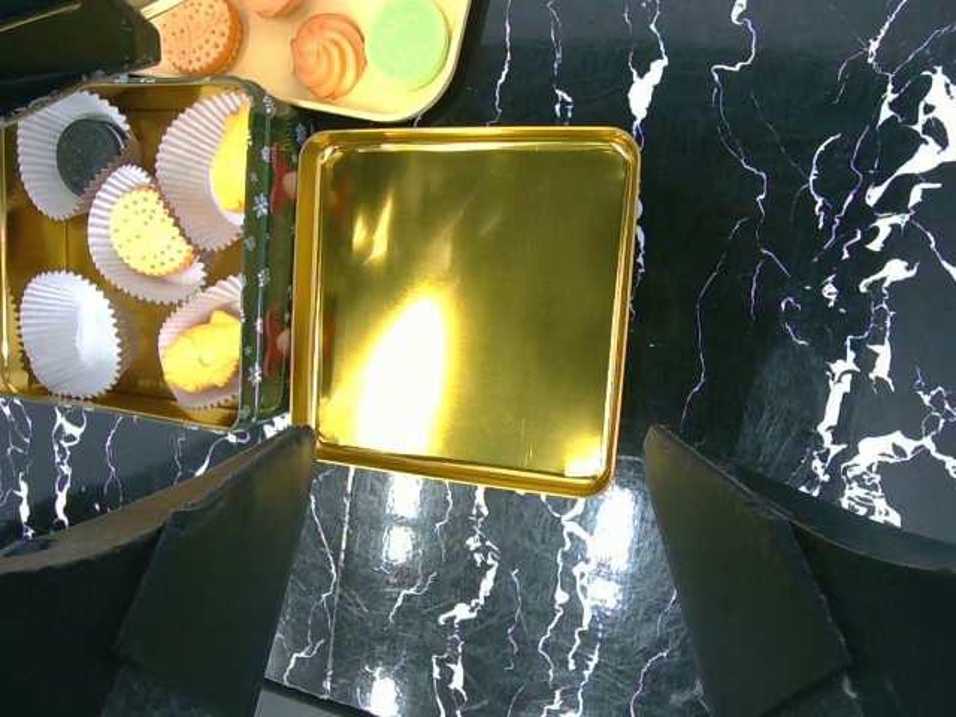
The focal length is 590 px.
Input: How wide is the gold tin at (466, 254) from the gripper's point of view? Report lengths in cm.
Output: roughly 17.2 centimeters
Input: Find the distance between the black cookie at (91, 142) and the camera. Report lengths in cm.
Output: roughly 33.1 centimeters
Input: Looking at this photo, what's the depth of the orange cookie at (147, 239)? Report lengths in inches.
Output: roughly 12.8 inches
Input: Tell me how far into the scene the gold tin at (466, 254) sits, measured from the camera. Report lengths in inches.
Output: roughly 11.8 inches
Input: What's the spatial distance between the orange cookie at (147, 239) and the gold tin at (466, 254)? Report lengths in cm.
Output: roughly 18.2 centimeters
